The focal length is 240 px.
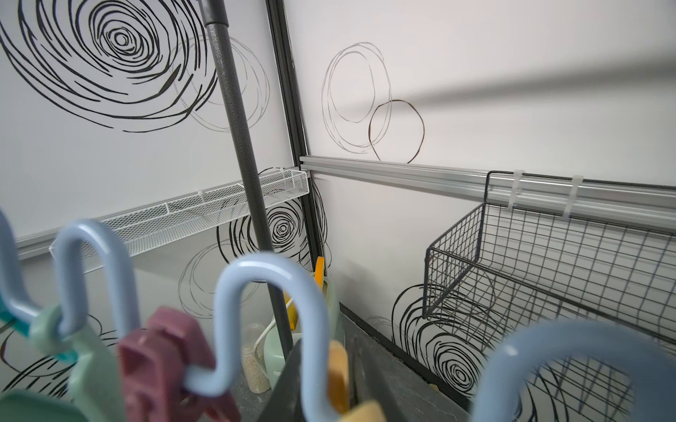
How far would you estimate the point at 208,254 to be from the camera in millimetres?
576

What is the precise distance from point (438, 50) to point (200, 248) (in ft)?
1.957

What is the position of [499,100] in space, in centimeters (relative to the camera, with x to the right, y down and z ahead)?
(21.5, -13.1, 30.1)

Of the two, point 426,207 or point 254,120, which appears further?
point 254,120

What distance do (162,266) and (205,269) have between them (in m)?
0.088

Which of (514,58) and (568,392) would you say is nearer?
(514,58)

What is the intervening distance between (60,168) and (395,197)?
600mm

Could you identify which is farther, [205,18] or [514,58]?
[514,58]

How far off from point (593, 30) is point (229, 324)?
0.376 meters

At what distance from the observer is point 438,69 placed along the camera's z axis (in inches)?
13.56

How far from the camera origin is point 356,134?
20.08 inches

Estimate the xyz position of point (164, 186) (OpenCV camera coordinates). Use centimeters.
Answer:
(-35.0, -4.6, 49.6)

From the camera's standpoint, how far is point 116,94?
16.81 inches

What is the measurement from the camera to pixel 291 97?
610mm

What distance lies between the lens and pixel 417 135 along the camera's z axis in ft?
1.321

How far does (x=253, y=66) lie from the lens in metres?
0.561

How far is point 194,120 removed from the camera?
20.04 inches
